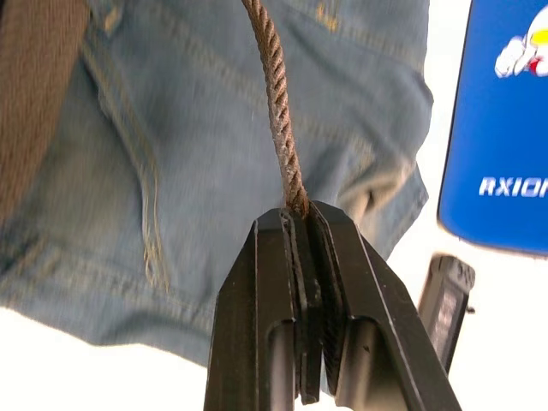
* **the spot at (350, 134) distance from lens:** 10.0 inches
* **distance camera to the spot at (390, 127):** 10.5 inches
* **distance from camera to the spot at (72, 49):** 5.5 inches
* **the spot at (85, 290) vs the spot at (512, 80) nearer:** the spot at (85, 290)
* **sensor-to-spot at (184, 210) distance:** 7.6 inches
